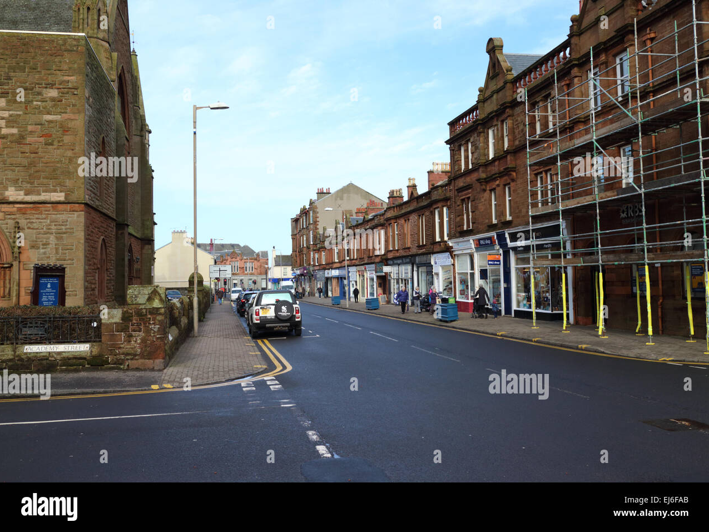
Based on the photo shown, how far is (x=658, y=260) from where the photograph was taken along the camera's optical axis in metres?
14.3

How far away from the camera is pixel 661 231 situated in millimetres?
16744

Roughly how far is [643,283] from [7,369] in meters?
18.3

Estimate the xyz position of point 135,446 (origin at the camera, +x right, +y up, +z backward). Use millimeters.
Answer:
(-2583, -2127, -6177)

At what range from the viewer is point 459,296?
3309cm

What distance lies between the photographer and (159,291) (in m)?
12.4

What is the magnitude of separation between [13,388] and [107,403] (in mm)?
2701

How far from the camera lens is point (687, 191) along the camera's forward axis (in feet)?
49.4

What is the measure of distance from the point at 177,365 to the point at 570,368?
9242 mm

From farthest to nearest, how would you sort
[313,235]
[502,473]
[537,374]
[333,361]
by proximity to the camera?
[313,235], [333,361], [537,374], [502,473]

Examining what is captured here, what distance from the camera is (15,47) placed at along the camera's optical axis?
55.1 feet

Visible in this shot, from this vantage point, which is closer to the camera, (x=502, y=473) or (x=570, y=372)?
(x=502, y=473)

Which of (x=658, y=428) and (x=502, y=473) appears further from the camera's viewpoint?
(x=658, y=428)

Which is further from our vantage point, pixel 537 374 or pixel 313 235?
pixel 313 235

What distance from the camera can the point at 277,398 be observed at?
353 inches

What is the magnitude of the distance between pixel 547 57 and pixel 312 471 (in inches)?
894

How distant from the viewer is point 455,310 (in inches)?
992

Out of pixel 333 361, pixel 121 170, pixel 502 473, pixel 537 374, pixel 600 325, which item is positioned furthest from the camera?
pixel 121 170

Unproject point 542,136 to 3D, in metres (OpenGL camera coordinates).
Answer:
(8.53, 5.89, -23.71)

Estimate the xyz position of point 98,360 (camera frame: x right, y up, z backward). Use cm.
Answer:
(-582, -216, -1189)

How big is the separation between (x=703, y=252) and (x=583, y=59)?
10.8 m

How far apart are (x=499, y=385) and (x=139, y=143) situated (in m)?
29.5

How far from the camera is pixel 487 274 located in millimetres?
29542
